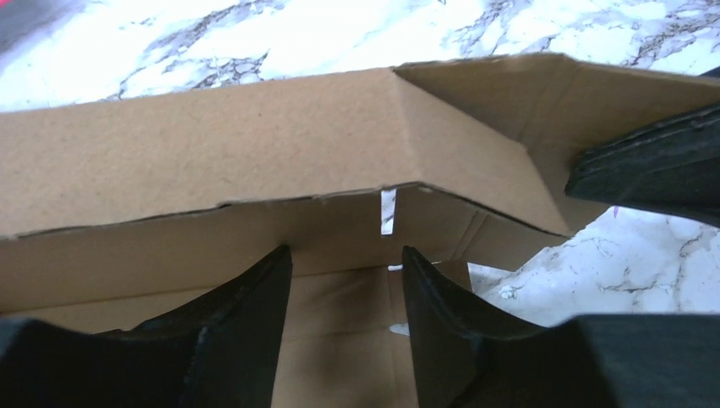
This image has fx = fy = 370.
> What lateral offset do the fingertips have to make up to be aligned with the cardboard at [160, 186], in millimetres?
left: 24
